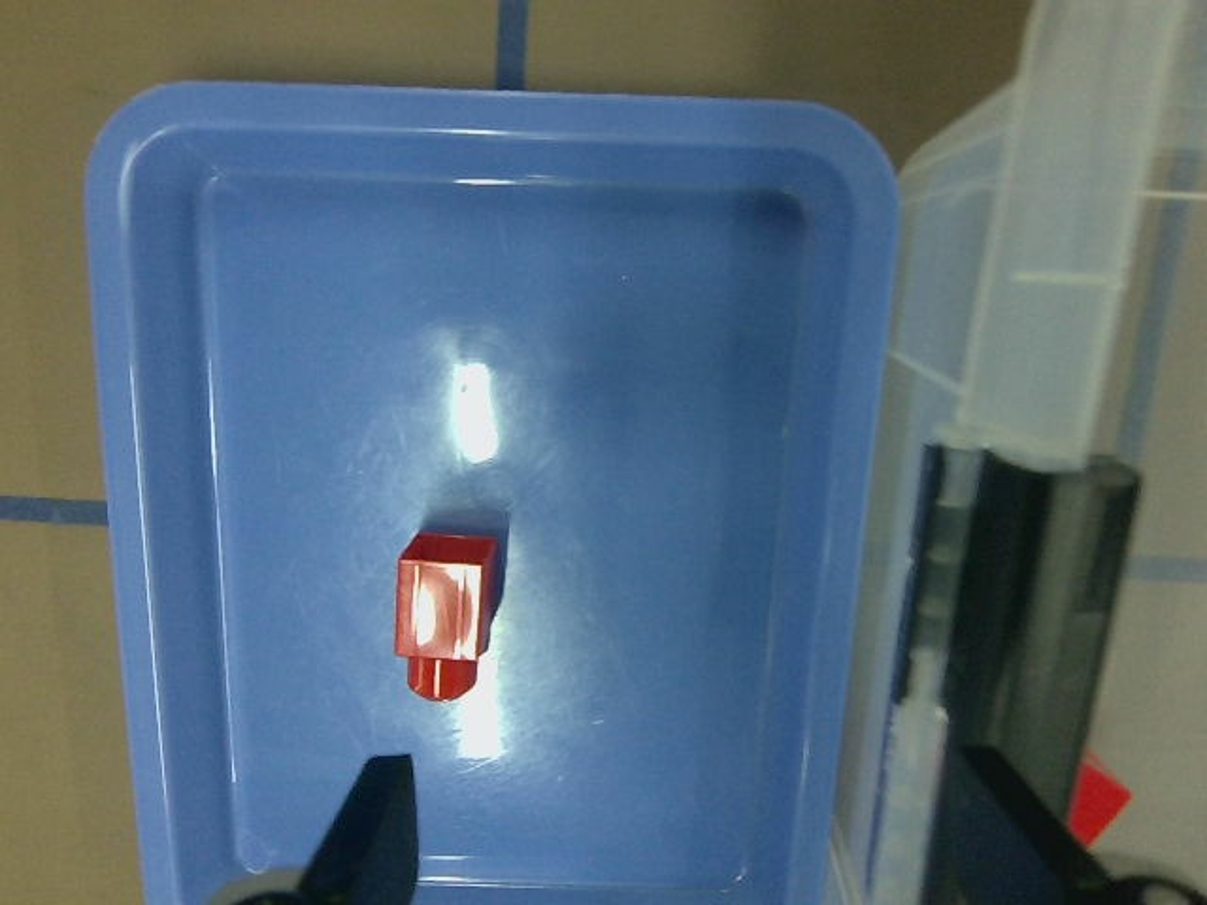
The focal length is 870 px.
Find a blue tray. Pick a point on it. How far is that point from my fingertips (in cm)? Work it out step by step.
Where the fingertips would meet: at (676, 769), depth: about 16.0 cm
Blue tray: at (579, 321), depth: about 31.8 cm
Ahead = object depth - fingertip depth = 31.8 - 16.0 = 15.8 cm
Right of the fingertips: about -2.3 cm
Down from the fingertips: about -10.6 cm
Straight-line distance = sqrt(ahead^2 + right^2 + down^2) = sqrt(15.8^2 + (-2.3)^2 + (-10.6)^2) = 19.2 cm
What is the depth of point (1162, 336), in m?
0.318
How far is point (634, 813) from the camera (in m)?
0.360
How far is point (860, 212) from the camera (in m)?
0.280
